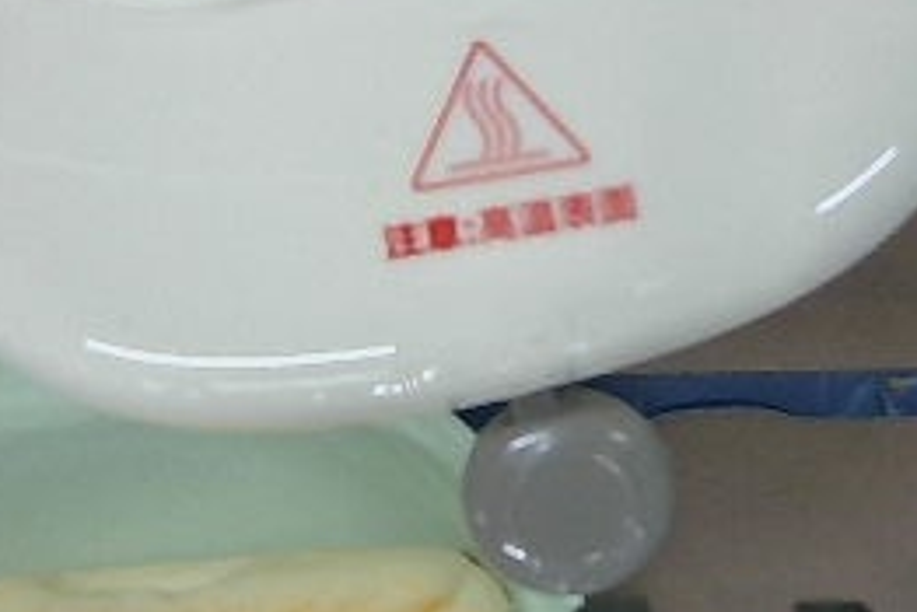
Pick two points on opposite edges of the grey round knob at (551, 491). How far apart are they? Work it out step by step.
Actual span ≈ 2.4 cm
Edges: (463, 491), (670, 491)
Span in pixels = 670 - 463 = 207 px
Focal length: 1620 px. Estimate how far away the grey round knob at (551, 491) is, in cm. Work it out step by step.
Depth = focal length * actual span / span in pixels = 1620 * 2.4 / 207 = 18.8 cm
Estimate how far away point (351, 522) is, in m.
0.321
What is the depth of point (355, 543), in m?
0.321
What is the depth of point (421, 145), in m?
0.160
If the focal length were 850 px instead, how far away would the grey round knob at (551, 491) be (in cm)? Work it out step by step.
Depth = focal length * actual span / span in pixels = 850 * 2.4 / 207 = 9.9 cm
